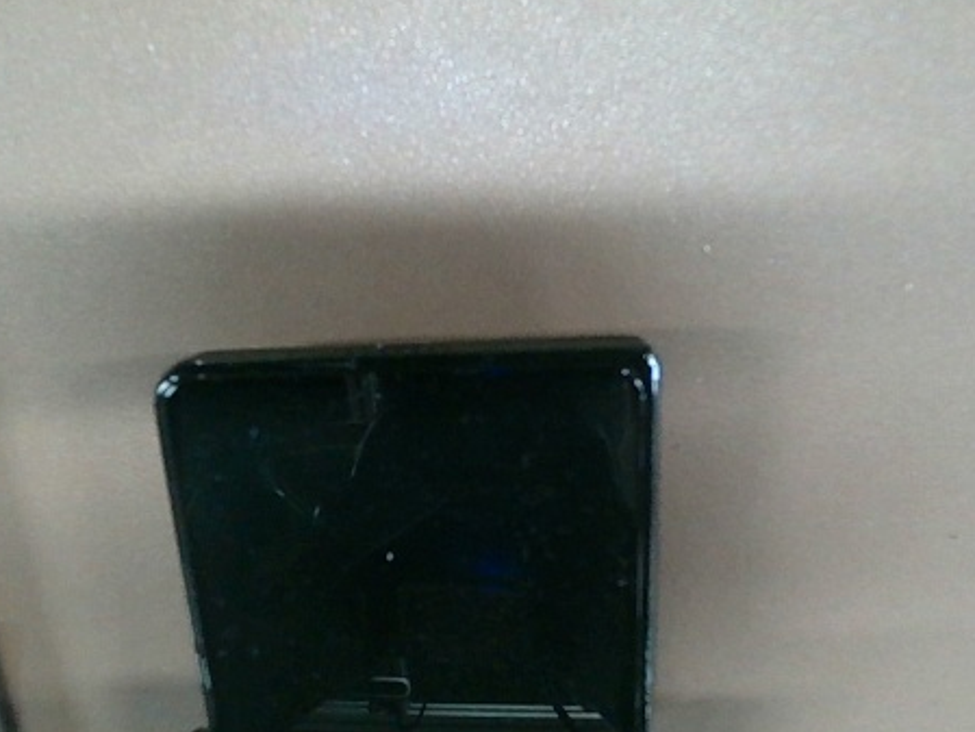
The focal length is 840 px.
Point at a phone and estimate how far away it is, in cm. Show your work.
Location: (413, 524)
Opposite edges: (200, 659), (648, 659)
Size in the image = 648 − 200 = 448 px
Real size ≈ 7.0 cm
Depth = focal length × real size ÷ size in the image = 840 × 7.0 ÷ 448 = 13.1 cm
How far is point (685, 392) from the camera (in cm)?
13.5
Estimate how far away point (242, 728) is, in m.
0.135
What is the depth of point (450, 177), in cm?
12.5
